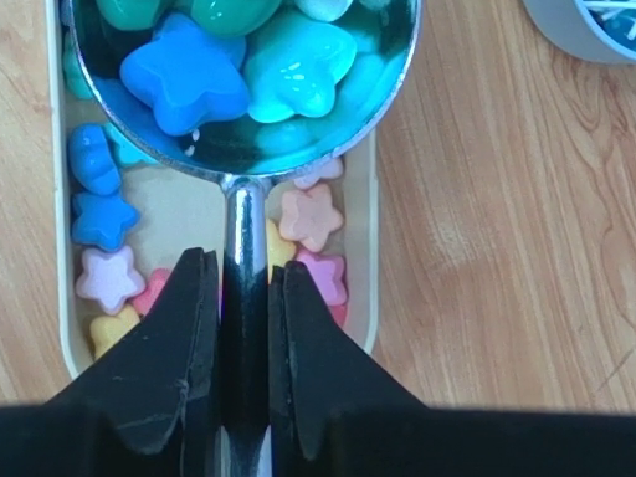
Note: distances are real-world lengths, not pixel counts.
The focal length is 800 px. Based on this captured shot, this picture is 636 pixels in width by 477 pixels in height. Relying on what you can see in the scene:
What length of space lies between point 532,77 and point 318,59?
214 mm

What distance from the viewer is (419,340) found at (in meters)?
0.32

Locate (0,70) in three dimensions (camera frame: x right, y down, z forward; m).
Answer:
(-0.110, -0.058, 0.266)

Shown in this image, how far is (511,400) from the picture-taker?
33.8 cm

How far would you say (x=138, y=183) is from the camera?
278 mm

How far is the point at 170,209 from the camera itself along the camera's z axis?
283 millimetres

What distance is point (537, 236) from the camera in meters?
0.33

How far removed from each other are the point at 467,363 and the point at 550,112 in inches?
4.12

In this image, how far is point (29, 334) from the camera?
0.939ft

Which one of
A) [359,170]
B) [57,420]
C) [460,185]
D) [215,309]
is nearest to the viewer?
[57,420]

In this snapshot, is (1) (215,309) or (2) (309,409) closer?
(2) (309,409)

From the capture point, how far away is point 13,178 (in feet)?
0.90

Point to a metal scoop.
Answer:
[244, 208]

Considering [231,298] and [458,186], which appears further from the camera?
[458,186]

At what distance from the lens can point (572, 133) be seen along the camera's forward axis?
322 mm

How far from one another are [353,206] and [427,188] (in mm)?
42

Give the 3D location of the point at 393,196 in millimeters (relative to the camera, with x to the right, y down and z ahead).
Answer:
(28, -16, 309)

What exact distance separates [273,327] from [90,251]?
0.18m
